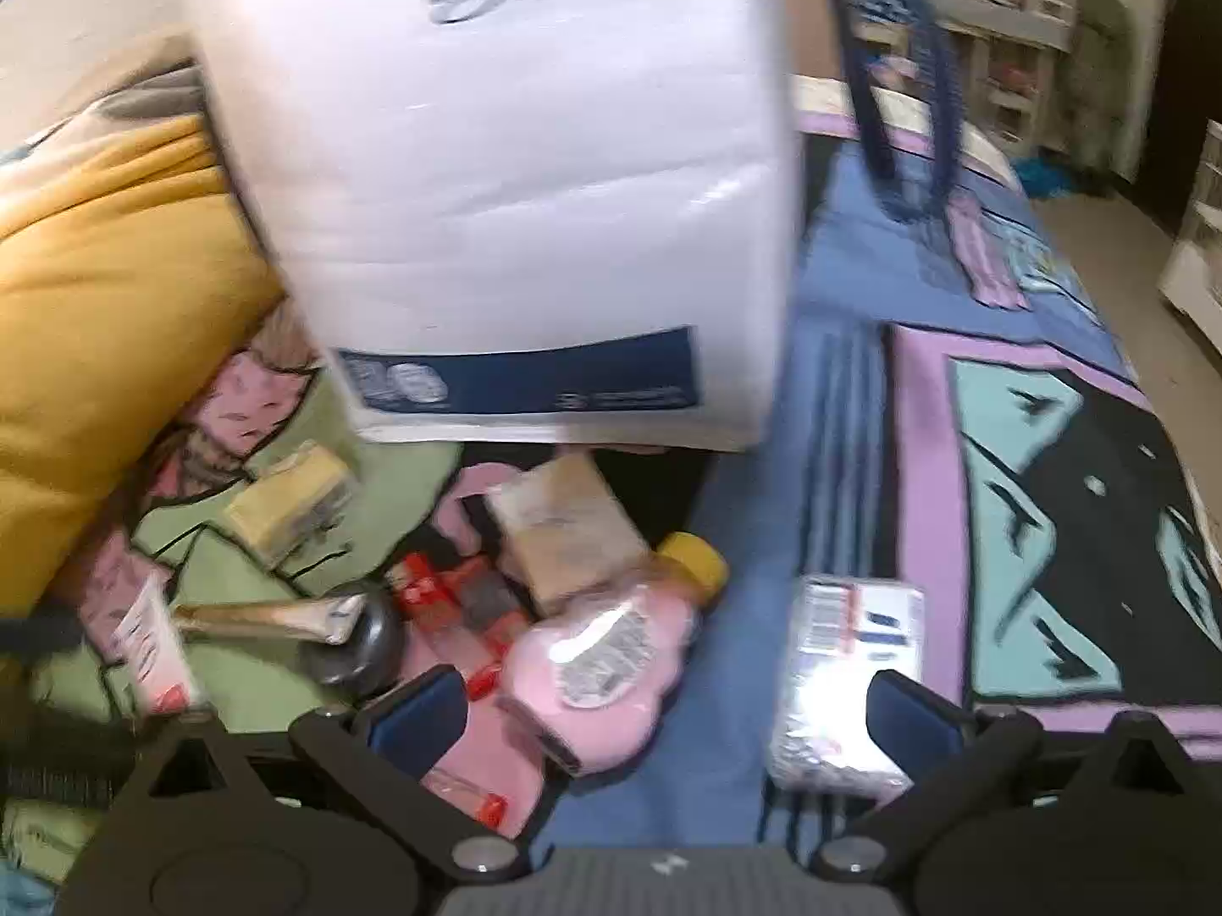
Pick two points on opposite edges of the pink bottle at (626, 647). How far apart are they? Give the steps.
Real span ≈ 10.8 cm
Endpoints: (538, 734), (720, 556)
Span in the image = √((720 - 538)² + (734 - 556)²) = 255 px
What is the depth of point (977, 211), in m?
0.48
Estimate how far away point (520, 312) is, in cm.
25.5
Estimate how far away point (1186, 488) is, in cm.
30.4
